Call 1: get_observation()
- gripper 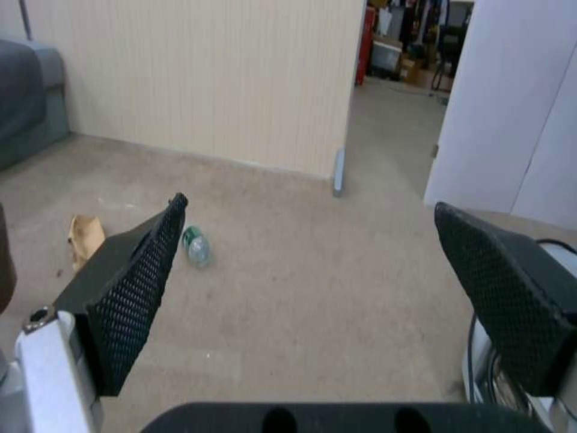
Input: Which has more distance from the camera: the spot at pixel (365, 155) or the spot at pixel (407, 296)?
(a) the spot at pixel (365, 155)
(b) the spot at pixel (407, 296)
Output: (a)
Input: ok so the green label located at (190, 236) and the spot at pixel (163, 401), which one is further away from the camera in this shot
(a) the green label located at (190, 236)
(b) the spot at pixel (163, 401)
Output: (a)
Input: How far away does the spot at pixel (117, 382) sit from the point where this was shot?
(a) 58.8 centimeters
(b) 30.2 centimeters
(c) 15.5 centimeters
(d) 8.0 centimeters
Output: (d)
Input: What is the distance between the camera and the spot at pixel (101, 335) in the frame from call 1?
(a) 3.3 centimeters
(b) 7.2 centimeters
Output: (b)
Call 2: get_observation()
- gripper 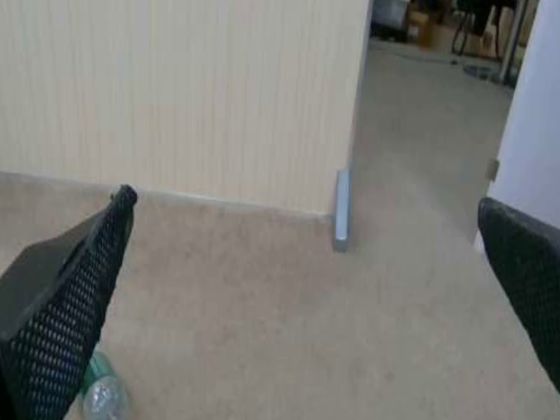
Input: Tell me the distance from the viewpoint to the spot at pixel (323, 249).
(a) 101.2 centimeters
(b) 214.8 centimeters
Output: (a)
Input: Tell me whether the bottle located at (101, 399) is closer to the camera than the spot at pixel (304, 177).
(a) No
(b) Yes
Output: (b)
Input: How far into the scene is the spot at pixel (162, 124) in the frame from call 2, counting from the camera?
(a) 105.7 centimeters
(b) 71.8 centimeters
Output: (a)
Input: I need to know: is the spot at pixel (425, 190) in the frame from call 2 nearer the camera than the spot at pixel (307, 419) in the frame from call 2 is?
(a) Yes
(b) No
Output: (b)
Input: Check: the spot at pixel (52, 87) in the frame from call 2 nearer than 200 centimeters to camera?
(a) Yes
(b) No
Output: (a)
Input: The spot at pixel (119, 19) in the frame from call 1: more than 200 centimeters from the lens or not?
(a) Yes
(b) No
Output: (b)
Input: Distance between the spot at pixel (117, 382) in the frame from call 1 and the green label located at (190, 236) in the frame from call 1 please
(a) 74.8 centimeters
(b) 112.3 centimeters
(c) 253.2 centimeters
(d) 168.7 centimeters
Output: (a)
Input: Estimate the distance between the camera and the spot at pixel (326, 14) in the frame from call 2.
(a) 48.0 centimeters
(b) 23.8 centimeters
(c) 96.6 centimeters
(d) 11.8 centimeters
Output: (c)
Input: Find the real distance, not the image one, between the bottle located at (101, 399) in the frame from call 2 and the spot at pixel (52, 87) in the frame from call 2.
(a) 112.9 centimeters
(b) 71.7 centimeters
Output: (b)
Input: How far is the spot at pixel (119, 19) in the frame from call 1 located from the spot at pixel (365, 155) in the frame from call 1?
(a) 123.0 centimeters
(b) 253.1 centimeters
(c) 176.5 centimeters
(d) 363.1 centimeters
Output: (a)
